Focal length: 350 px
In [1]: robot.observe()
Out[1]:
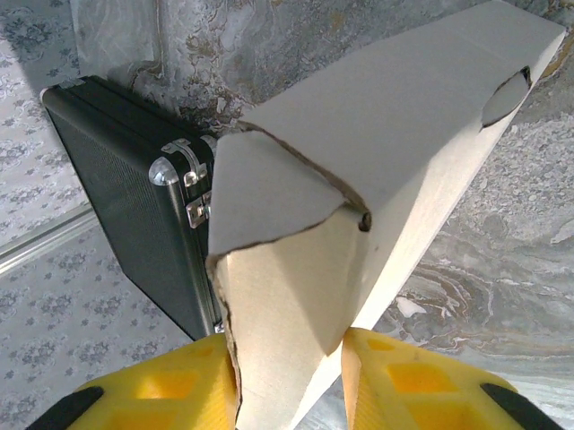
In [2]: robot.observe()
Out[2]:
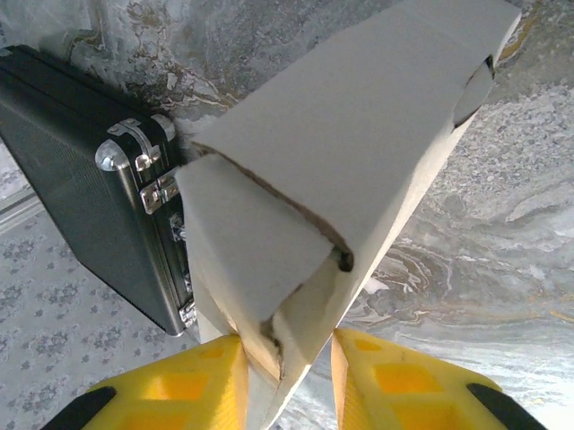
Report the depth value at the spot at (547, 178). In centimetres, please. 14 cm
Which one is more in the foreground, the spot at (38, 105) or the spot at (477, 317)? The spot at (477, 317)
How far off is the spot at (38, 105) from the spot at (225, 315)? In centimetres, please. 27 cm
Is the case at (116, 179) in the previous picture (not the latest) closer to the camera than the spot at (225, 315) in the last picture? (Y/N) N
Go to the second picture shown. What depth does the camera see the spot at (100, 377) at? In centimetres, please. 62 cm
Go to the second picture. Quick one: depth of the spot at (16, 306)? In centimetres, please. 61 cm
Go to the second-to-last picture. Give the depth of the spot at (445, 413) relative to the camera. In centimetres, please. 6 cm
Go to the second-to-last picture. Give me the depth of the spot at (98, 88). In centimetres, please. 34 cm
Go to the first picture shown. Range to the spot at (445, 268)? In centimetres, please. 21 cm
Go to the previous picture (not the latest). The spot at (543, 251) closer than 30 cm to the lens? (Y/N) Y
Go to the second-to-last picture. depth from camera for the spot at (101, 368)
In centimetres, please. 63 cm
